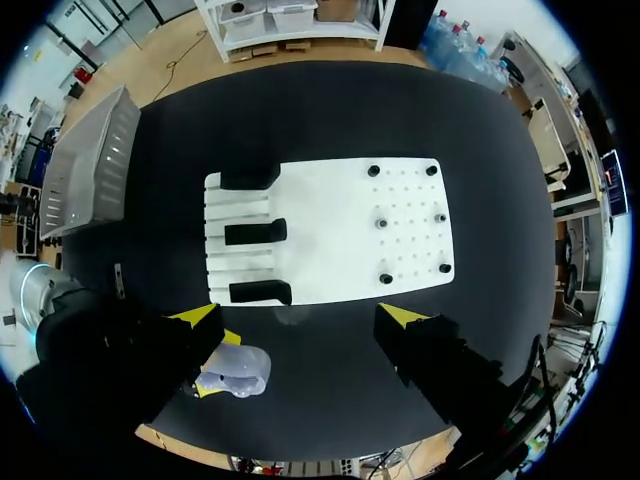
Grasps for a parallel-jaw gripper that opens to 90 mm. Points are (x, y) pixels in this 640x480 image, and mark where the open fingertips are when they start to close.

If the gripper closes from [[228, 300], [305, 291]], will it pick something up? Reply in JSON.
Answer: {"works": true}

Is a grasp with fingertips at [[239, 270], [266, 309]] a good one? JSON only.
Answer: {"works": true}

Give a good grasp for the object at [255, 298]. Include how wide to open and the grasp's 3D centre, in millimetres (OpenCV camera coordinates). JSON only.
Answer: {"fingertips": [[261, 269], [265, 308]], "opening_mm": 42, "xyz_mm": [-45, 58, 211]}

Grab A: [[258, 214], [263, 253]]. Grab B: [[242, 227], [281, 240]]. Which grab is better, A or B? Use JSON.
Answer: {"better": "A", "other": "too_narrow"}

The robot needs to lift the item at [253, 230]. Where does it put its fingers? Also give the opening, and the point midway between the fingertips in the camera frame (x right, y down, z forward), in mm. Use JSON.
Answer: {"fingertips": [[258, 214], [260, 254]], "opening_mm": 42, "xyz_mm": [-50, 1, 216]}

